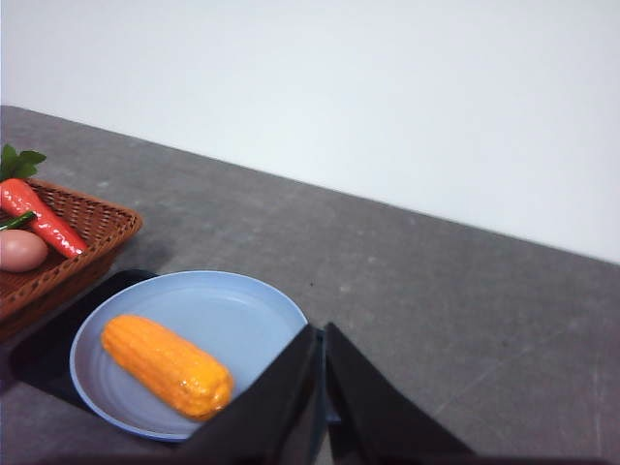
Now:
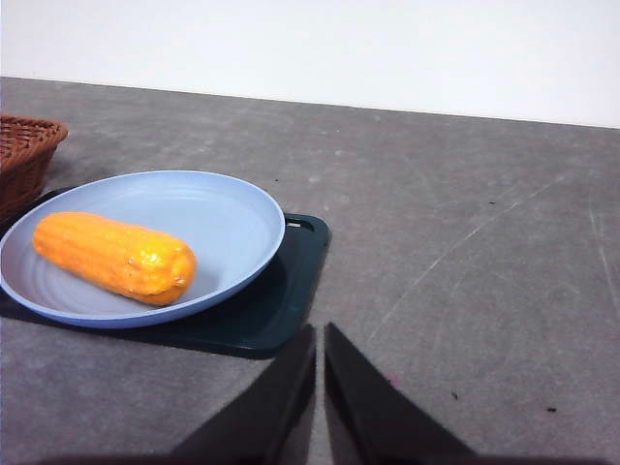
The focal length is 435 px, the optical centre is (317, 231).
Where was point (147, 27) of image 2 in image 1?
[220, 108]
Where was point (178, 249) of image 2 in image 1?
[221, 377]
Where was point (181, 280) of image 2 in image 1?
[219, 406]
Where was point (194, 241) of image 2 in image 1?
[232, 349]
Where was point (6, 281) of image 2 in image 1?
[79, 380]
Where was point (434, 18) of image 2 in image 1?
[478, 145]
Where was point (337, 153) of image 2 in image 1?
[370, 260]
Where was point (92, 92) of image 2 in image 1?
[161, 155]
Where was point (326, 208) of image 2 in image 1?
[351, 326]
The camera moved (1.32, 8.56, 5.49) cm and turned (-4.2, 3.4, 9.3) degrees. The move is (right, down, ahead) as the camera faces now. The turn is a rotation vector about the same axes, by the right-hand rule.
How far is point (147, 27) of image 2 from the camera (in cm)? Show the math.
Same point in image 1: (220, 108)
Lens distortion: small
Without the rotation = (220, 108) rotated by (4.2, -3.4, -9.3) degrees = (168, 91)
Disparity in y = 91 - 27 = 64 px
Pixels from centre = 91 - 231 = -140 px
Depth = (focal length × move down - pixels from centre × move ahead) / disparity = (435 × 8.56 - (-140) × 5.49) / 64 = (3723.6 - (-768.6)) / 64 = 4492.2 / 64 = 70.2 cm
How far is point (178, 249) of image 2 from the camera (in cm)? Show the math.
Same point in image 1: (221, 377)
Lens distortion: small
Without the rotation = (221, 377) rotated by (4.2, -3.4, -9.3) degrees = (218, 360)
Disparity in y = 360 - 249 = 111 px
Pixels from centre = 360 - 231 = 129 px
Depth = (focal length × move down - pixels from centre × move ahead) / disparity = (435 × 8.56 - 129 × 5.49) / 111 = (3723.6 - 708.21) / 111 = 3015.39 / 111 = 27.2 cm
